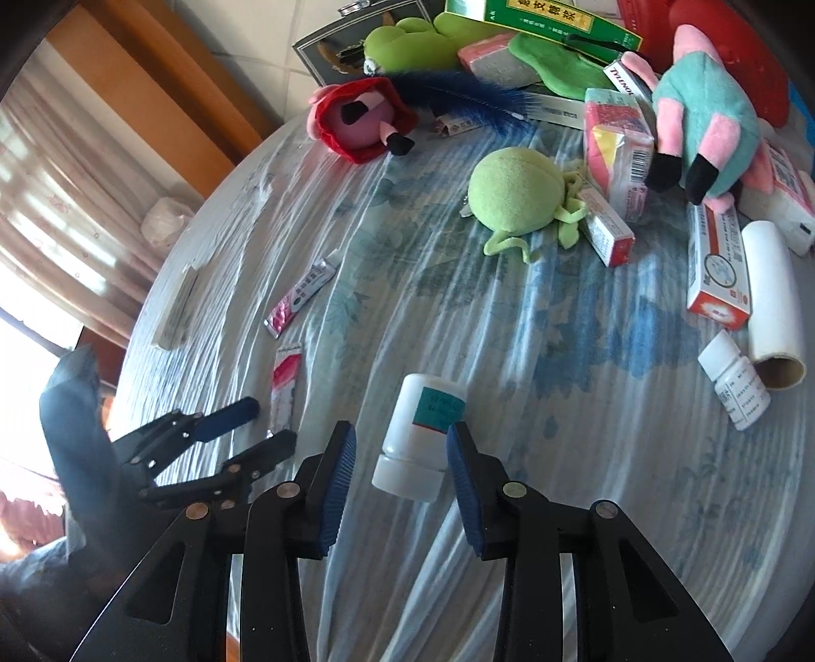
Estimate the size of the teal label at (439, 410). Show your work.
Real size ≈ 1.8 cm
Edge pixels: (433, 430), (445, 392)
Size in the image = √((445 - 433)² + (430 - 392)²) = 40 px
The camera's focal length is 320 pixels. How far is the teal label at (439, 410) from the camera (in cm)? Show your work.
Depth = focal length · real size / size in the image = 320 · 1.8 / 40 = 14.4 cm
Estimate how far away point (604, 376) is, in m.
0.137
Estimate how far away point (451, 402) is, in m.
0.142
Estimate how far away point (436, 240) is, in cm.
22.0
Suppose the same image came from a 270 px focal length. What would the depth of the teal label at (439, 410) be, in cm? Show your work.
Depth = focal length · real size / size in the image = 270 · 1.8 / 40 = 12.2 cm
